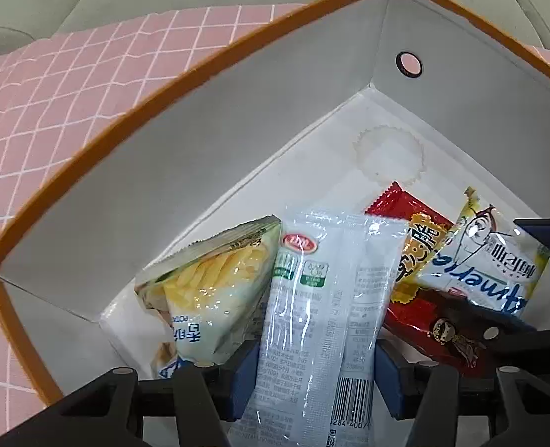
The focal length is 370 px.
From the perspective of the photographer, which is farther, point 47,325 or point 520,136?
point 520,136

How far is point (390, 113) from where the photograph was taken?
28.8 centimetres

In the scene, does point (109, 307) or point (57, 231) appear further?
point (109, 307)

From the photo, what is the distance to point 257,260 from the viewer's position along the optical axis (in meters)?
0.170

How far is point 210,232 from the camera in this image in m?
0.247

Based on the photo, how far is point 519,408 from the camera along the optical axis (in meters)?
0.061

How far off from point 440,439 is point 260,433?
92 mm

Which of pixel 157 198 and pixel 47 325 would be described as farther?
pixel 157 198

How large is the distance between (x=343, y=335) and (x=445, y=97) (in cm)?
20.4

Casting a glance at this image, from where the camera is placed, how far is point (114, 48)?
361 mm

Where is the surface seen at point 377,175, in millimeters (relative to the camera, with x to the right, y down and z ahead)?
(74, -36, 263)

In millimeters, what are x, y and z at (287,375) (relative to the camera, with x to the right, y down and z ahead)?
(4, 60, 141)

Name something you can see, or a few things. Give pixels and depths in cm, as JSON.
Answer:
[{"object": "chips", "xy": [213, 287], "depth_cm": 16.4}, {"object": "white pack", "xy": [322, 306], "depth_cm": 15.2}]

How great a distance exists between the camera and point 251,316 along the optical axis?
167 millimetres

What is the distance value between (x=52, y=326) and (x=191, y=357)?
0.251 ft

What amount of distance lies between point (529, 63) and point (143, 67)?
13.11 inches

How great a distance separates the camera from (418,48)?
0.237m

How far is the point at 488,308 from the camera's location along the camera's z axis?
5.75 inches
